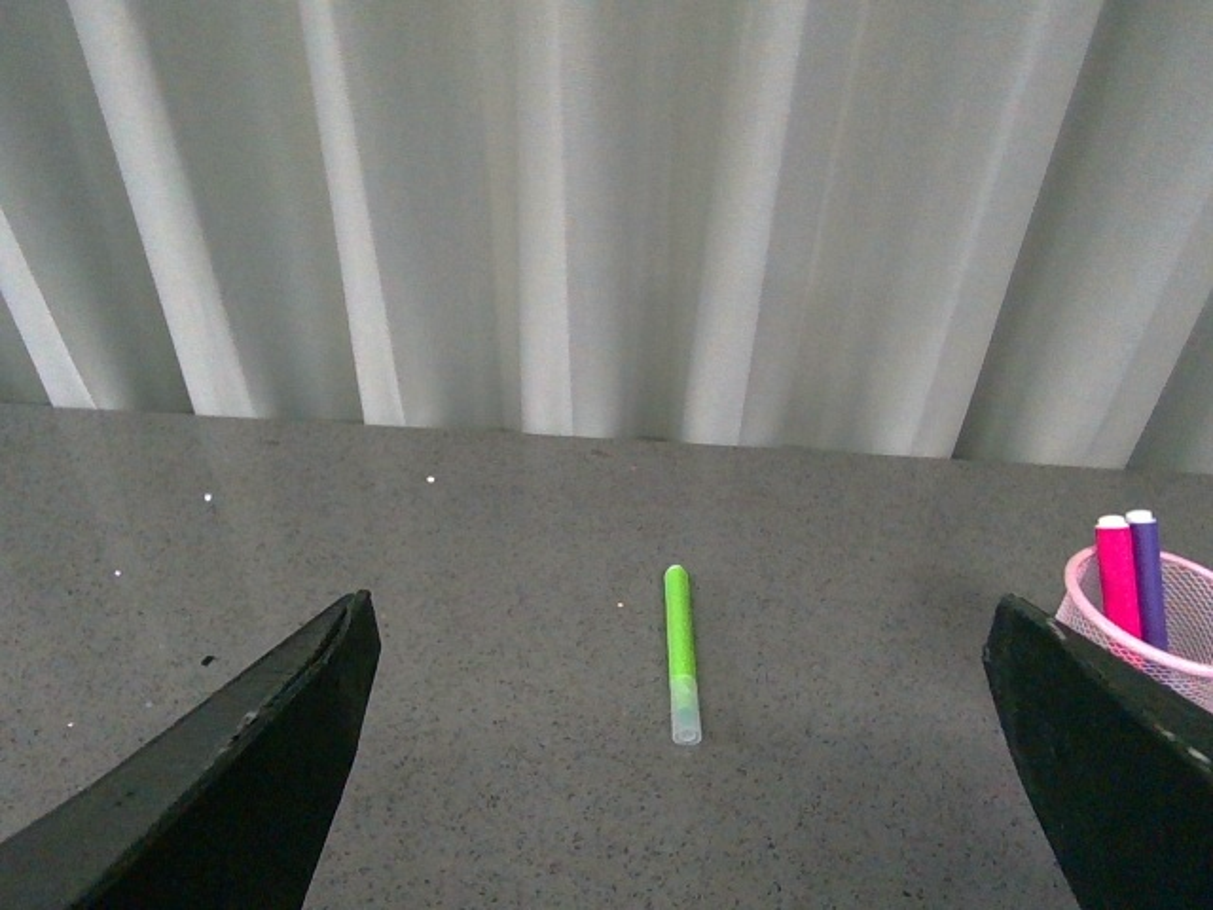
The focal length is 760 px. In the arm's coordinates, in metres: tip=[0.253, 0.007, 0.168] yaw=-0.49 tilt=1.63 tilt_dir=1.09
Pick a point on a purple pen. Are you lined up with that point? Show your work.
Purple pen: pixel (1147, 554)
Spot straight below the gripper: below the picture
Offset right in the picture ≈ 0.274 m
Offset up in the picture ≈ 0.245 m
Picture right, in the arm's axes = (cos(yaw), sin(yaw)) = (cos(-0.49), sin(-0.49)) = (0.882, -0.471)
Picture up, in the arm's axes = (-sin(yaw), cos(yaw)) = (0.471, 0.882)
Move = offset right * picture right + offset up * picture up = 0.274 * (0.882, -0.471) + 0.245 * (0.471, 0.882) = (0.357, 0.087) m
New position = tip + move = (0.253, 0.007) + (0.357, 0.087) = (0.610, 0.094) m
Distance to move = sqrt(0.357^2 + 0.087^2) = 0.367 m
Lined up (within 0.02 m)? 0.367 >= 0.02, so no
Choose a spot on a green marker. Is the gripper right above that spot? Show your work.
Green marker: pixel (679, 636)
Spot straight below the gripper: below the picture
Offset right in the picture ≈ 0.042 m
Offset up in the picture ≈ 0.283 m
Picture right, in the arm's axes = (cos(yaw), sin(yaw)) = (cos(-0.49), sin(-0.49)) = (0.882, -0.471)
Picture up, in the arm's axes = (-sin(yaw), cos(yaw)) = (0.471, 0.882)
Move = offset right * picture right + offset up * picture up = 0.042 * (0.882, -0.471) + 0.283 * (0.471, 0.882) = (0.170, 0.230) m
New position = tip + move = (0.253, 0.007) + (0.170, 0.230) = (0.423, 0.237) m
Distance to move = sqrt(0.170^2 + 0.230^2) = 0.286 m
Lined up (within 0.02 m)? 0.286 >= 0.02, so no
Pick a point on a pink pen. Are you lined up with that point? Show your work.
Pink pen: pixel (1113, 539)
Spot straight below the gripper: below the picture
Offset right in the picture ≈ 0.262 m
Offset up in the picture ≈ 0.255 m
Picture right, in the arm's axes = (cos(yaw), sin(yaw)) = (cos(-0.49), sin(-0.49)) = (0.882, -0.471)
Picture up, in the arm's axes = (-sin(yaw), cos(yaw)) = (0.471, 0.882)
Move = offset right * picture right + offset up * picture up = 0.262 * (0.882, -0.471) + 0.255 * (0.471, 0.882) = (0.351, 0.102) m
New position = tip + move = (0.253, 0.007) + (0.351, 0.102) = (0.604, 0.109) m
Distance to move = sqrt(0.351^2 + 0.102^2) = 0.366 m
Lined up (within 0.02 m)? 0.366 >= 0.02, so no
